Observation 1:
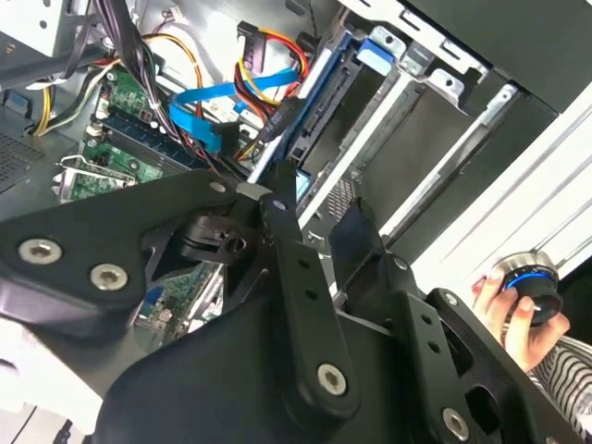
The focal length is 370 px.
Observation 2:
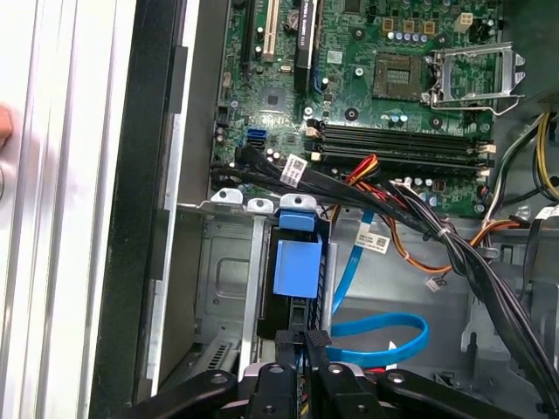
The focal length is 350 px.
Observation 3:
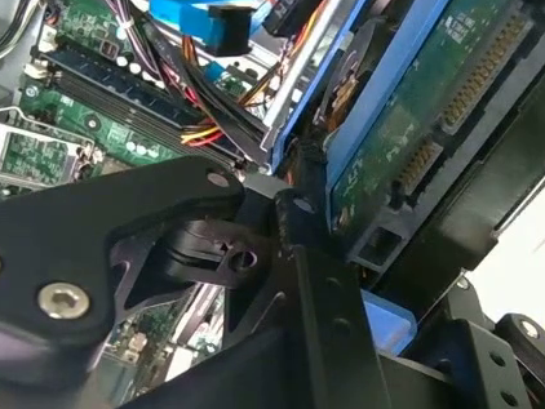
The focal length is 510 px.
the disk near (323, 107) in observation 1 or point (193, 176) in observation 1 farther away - The disk near (323, 107) in observation 1.
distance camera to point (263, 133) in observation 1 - 16.6 cm.
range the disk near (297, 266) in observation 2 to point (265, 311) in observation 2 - 2.8 cm.
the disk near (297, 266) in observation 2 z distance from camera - 16.6 cm.
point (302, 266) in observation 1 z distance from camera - 8.7 cm.
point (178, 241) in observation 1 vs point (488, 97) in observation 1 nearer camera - Point (178, 241) in observation 1.
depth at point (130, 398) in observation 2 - 14.9 cm.
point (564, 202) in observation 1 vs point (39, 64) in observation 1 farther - Point (564, 202) in observation 1.
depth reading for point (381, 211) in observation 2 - 24.6 cm.
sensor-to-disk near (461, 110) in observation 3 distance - 9.4 cm.
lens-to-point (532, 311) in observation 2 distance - 29.9 cm.
